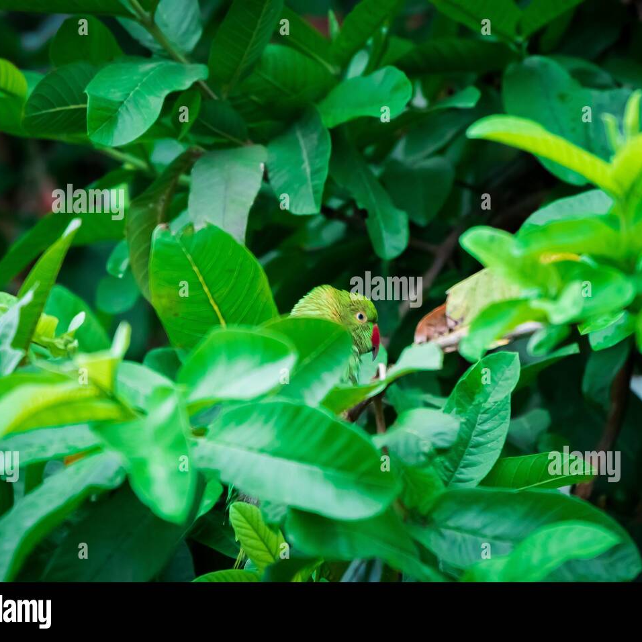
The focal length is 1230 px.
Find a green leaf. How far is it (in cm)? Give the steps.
Pixel: (514, 523)
Opposite edges: (426, 514), (636, 549)
Apparent size = √((636 - 426)² + (549 - 514)²) = 213 px
True size ≈ 9.3 cm
Depth = focal length × true size / apparent size = 1230 × 9.3 / 213 = 53.7 cm
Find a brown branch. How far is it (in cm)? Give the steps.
Pixel: (612, 420)
Opposite edges: (584, 499), (630, 352)
Apparent size = √((630 - 584)² + (499 - 352)²) = 154 px
True size ≈ 9.8 cm
Depth = focal length × true size / apparent size = 1230 × 9.8 / 154 = 78.3 cm
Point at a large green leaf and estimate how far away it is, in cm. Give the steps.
Pixel: (299, 459)
Opposite edges: (210, 433), (397, 489)
Apparent size = √((397 - 210)² + (489 - 433)²) = 195 px
True size ≈ 7.6 cm
Depth = focal length × true size / apparent size = 1230 × 7.6 / 195 = 47.9 cm
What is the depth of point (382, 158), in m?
0.904
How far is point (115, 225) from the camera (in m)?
0.854
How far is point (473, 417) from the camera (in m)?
0.582
